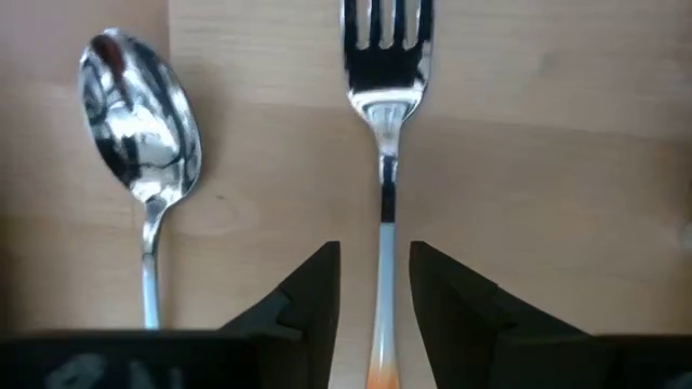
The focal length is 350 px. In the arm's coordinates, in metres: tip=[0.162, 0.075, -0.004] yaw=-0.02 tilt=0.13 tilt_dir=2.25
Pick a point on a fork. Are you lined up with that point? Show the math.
Fork: at (382, 118)
Where the gripper would land: (379, 241)
Error right in the picture ≈ -0.001 m
Error up in the picture ≈ 0.041 m
Picture right, in the arm's axes = (cos(yaw), sin(yaw)) = (cos(-0.02), sin(-0.02)) = (1.000, -0.020)
Picture up, in the arm's axes = (-sin(yaw), cos(yaw)) = (0.020, 1.000)
Move = error right × picture right + error up × picture up = -0.001 × (1.000, -0.020) + 0.041 × (0.020, 1.000) = (0.000, 0.041) m
Goal = tip + move = (0.162, 0.075) + (0.000, 0.041) = (0.162, 0.116) m
Distance to move = √(0.000² + 0.041²) = 0.041 m
Lined up (within 0.02 m)? 0.041 ≥ 0.02, so no
